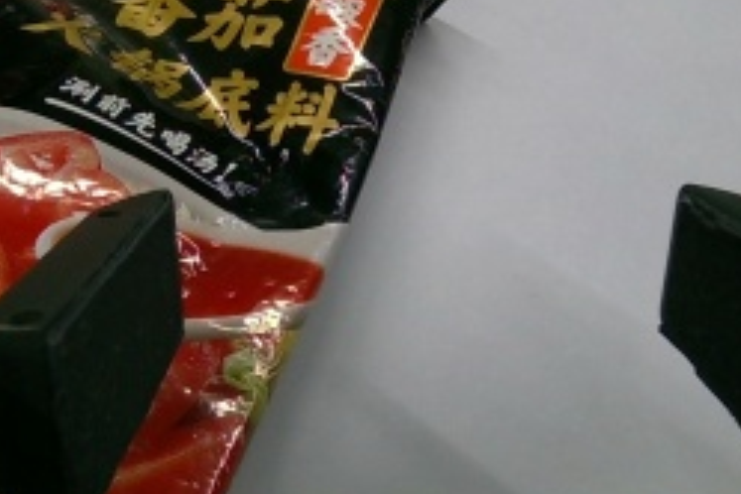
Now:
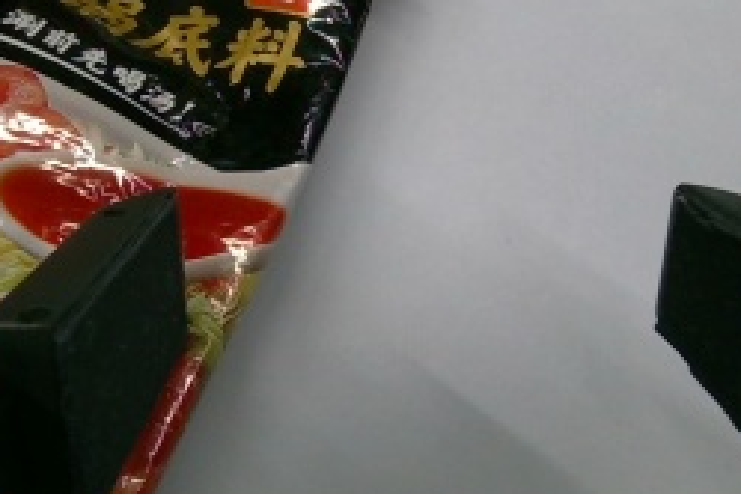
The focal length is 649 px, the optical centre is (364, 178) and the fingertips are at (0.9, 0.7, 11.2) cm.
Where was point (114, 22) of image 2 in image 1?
[160, 85]
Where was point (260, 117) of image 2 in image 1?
[299, 178]
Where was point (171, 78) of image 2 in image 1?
[214, 140]
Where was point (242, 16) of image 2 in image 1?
[281, 79]
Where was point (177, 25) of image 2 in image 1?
[218, 87]
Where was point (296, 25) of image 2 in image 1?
[331, 88]
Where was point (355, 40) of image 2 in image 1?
[387, 102]
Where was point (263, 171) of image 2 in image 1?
[302, 230]
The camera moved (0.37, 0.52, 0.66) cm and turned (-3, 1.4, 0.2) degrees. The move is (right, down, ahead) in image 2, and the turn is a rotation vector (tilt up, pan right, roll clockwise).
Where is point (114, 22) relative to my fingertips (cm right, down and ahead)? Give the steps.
Same point in image 1: (160, 85)
Lens distortion: small
With the camera's turn undone = (160, 85) rotated by (3, -1.4, -0.2) degrees = (140, 50)
Disparity in y = 50 - 22 = 28 px
Pixels from centre = 50 - 178 = -128 px
Depth = (focal length · move down - pixels from centre · move ahead) / disparity = (649 · 0.52 - (-128) · 0.66) / 28 = (337.48 - (-84.48)) / 28 = 421.96 / 28 = 15.1 cm
Right of the camera = (x - centre x) · depth / focal length = (114 - 364) · 15.1 / 649 = -5.8 cm
Down from the camera = (y - centre y) · depth / focal length = (22 - 178) · 15.1 / 649 = -3.6 cm
Offset = (right, down, depth) - fingertips = (-5.8, -3.6, 15.1) - (0.9, 0.7, 11.2) = (-6.7, -4.3, 3.9) cm
Between the fingers? no
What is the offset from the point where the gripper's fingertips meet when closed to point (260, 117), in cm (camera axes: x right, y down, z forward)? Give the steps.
Same point in image 1: (299, 178)
Lens distortion: small
With the camera's turn undone = (299, 178) rotated by (3, -1.4, -0.2) degrees = (283, 144)
Disparity in y = 144 - 117 = 27 px
Pixels from centre = 144 - 178 = -34 px
Depth = (focal length · move down - pixels from centre · move ahead) / disparity = (649 · 0.52 - (-34) · 0.66) / 27 = (337.48 - (-22.44)) / 27 = 359.92 / 27 = 13.3 cm
Right of the camera = (x - centre x) · depth / focal length = (260 - 364) · 13.3 / 649 = -2.1 cm
Down from the camera = (y - centre y) · depth / focal length = (117 - 178) · 13.3 / 649 = -1.3 cm
Offset = (right, down, depth) - fingertips = (-2.1, -1.3, 13.3) - (0.9, 0.7, 11.2) = (-3.0, -2.0, 2.1) cm
Between the fingers? no
